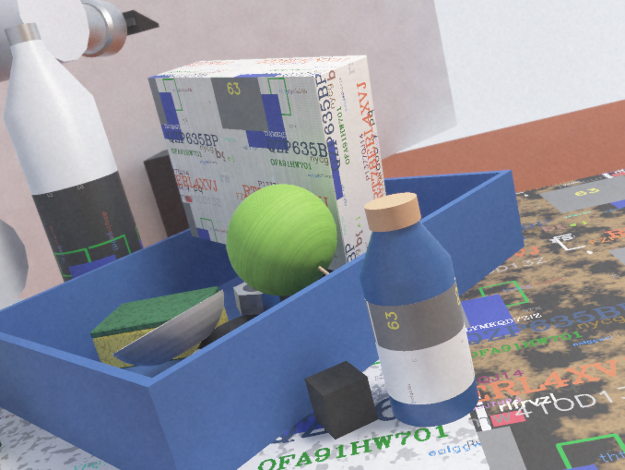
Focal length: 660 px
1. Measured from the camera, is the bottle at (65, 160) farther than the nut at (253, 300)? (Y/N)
Y
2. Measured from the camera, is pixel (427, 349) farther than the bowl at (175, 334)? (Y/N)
N
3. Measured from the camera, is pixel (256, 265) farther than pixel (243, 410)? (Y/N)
Y
